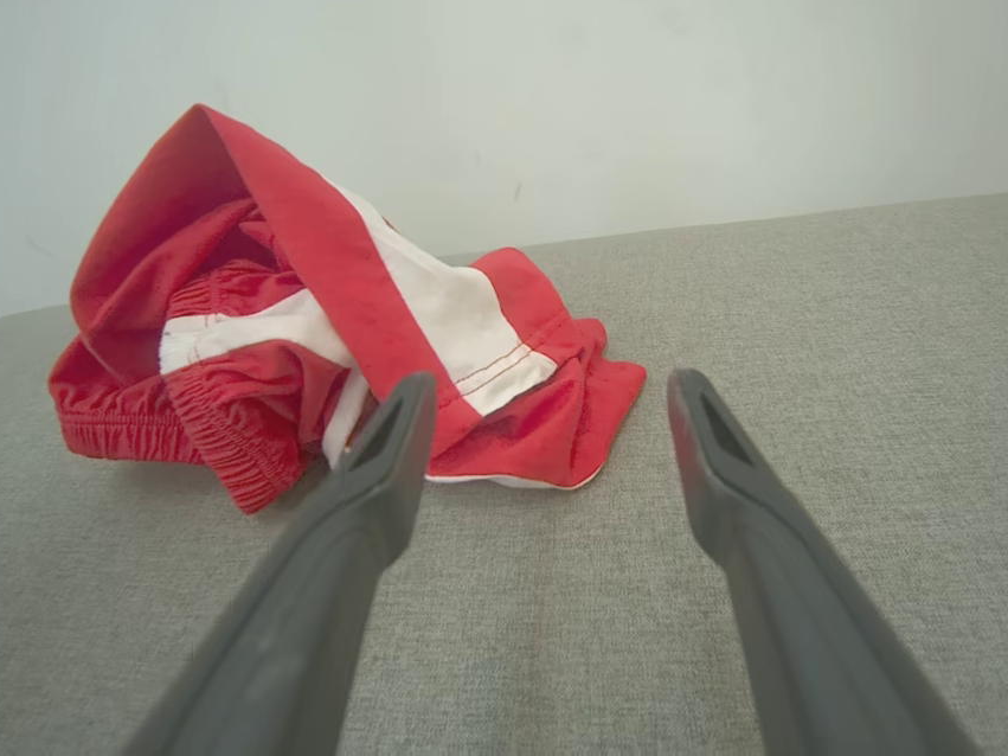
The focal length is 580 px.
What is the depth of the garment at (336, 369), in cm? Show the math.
True span: about 19.8 cm
Edge pixels: (86, 254), (582, 483)
Span in the image = sqrt((582 - 86)^2 + (483 - 254)^2) = 546 px
Distance from the camera = focal length * true span / span in the image = 580 * 19.8 / 546 = 21.0 cm
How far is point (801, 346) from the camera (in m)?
0.272
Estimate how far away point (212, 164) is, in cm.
20.6
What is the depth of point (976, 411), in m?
0.223
